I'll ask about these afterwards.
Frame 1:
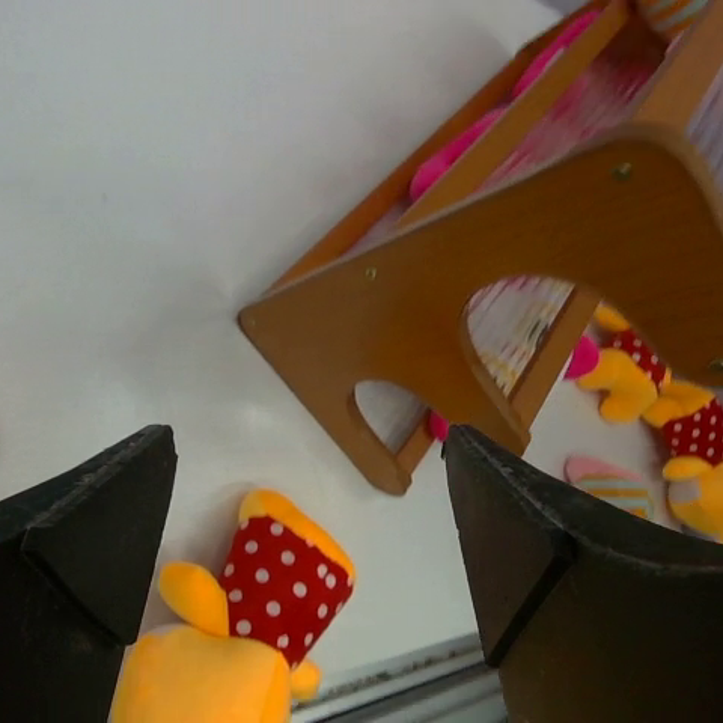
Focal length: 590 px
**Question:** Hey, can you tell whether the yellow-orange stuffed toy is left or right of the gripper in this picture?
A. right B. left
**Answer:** B

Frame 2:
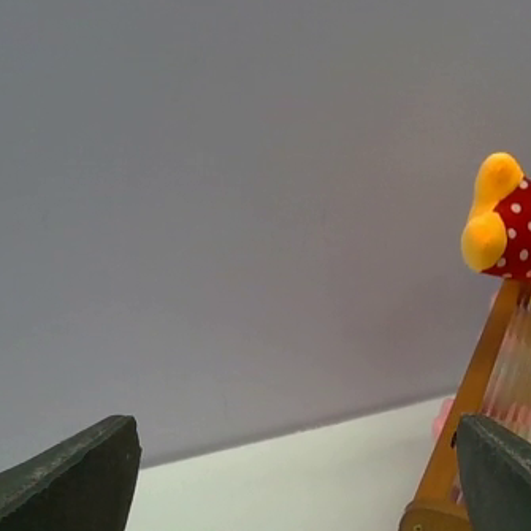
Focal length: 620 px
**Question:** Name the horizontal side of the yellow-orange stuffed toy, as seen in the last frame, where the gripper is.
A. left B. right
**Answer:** A

